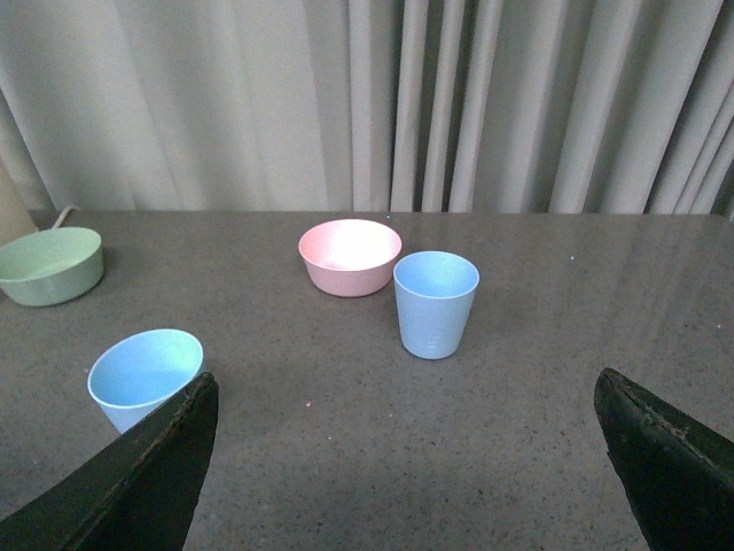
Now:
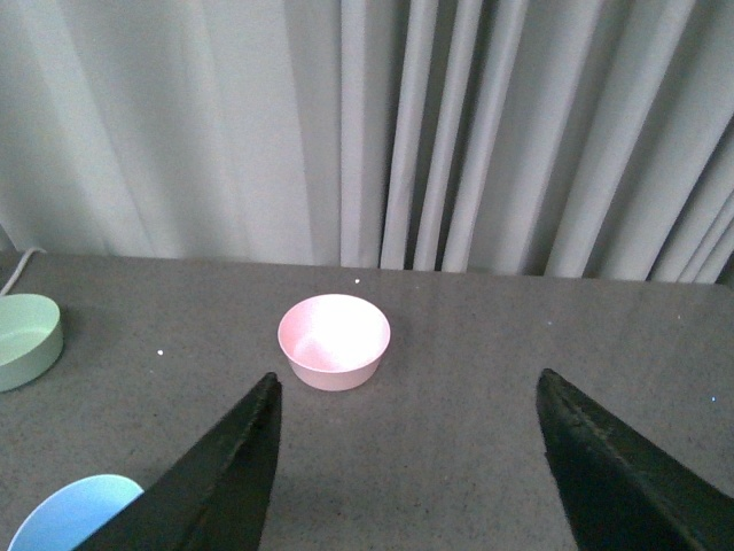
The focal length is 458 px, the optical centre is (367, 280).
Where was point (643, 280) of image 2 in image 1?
[641, 213]
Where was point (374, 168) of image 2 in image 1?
[382, 109]
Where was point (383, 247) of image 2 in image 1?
[392, 192]
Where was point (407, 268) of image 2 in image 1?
[416, 210]
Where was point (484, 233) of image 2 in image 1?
[487, 173]
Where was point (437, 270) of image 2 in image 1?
[444, 211]
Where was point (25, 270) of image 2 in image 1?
[66, 220]
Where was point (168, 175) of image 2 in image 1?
[193, 126]
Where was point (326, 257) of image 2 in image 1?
[339, 203]
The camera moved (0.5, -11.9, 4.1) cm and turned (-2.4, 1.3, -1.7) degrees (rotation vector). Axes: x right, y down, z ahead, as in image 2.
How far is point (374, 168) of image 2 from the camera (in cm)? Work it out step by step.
In image 1: (382, 109)
Lens distortion: small
Without the rotation = (382, 109) rotated by (2.4, -1.3, 1.7) degrees = (377, 87)
Parallax in y = 87 - 168 = -81 px
Pixels from centre = 87 - 280 = -193 px
Depth = (focal length * move down - pixels from centre * move ahead) / parallax = (458 * (-11.9) - (-193) * 4.1) / (-81) = (-5450.2 - (-791.3)) / (-81) = -4658.9 / (-81) = 57.5 cm
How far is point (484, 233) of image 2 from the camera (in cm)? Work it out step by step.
In image 1: (487, 173)
Lens distortion: small
Without the rotation = (487, 173) rotated by (2.4, -1.3, 1.7) degrees = (481, 157)
Parallax in y = 157 - 233 = -76 px
Pixels from centre = 157 - 280 = -123 px
Depth = (focal length * move down - pixels from centre * move ahead) / parallax = (458 * (-11.9) - (-123) * 4.1) / (-76) = (-5450.2 - (-504.3)) / (-76) = -4945.9 / (-76) = 65.1 cm
